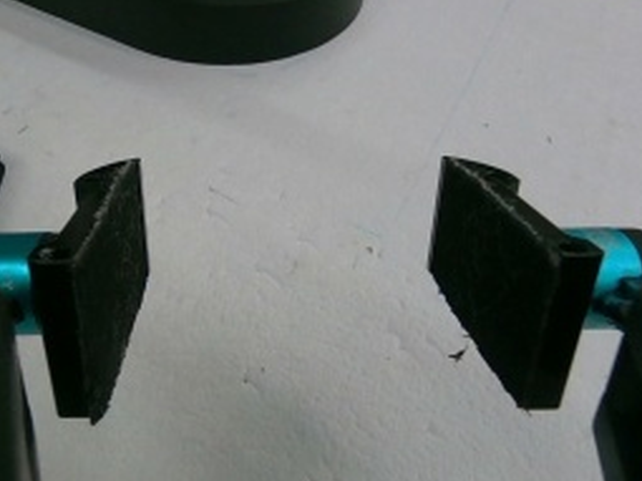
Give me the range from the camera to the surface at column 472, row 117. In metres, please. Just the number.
0.244
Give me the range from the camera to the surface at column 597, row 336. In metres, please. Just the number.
0.183
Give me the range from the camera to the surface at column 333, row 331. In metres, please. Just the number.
0.171
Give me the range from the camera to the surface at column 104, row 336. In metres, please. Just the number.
0.082
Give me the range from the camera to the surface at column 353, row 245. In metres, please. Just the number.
0.193
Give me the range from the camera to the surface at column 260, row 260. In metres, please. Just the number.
0.184
